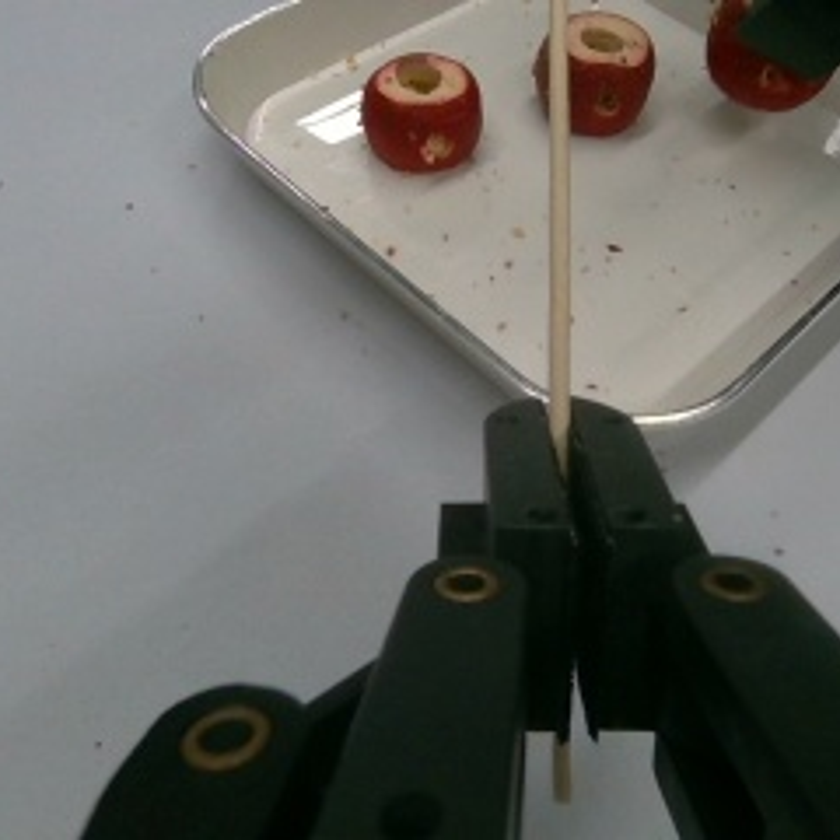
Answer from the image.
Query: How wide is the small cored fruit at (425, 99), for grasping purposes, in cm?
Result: 2.8
